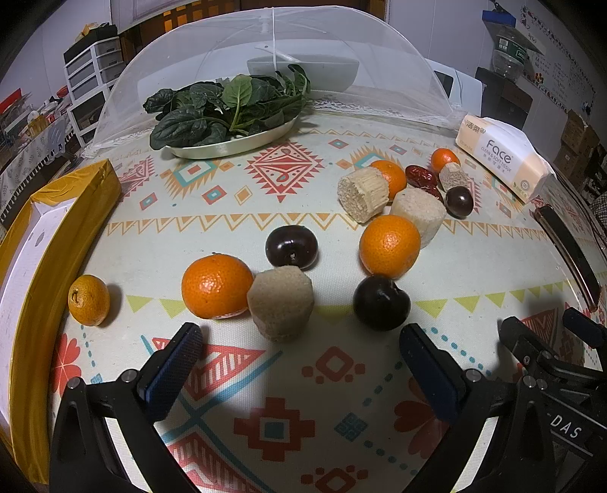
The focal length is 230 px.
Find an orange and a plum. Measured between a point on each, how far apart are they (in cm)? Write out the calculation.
Orange: pixel (216, 286), depth: about 9.3 cm
Plum: pixel (381, 302), depth: about 10.0 cm
Difference across the image: about 7.2 cm
Depth difference = 10.0 - 9.3 = 0.7 cm
Straight-line distance = sqrt(difference across the image^2 + depth difference^2) = sqrt(7.2^2 + 0.7^2) = 7.2 cm
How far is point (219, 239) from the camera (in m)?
0.15
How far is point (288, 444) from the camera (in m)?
0.08
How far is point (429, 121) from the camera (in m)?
0.27
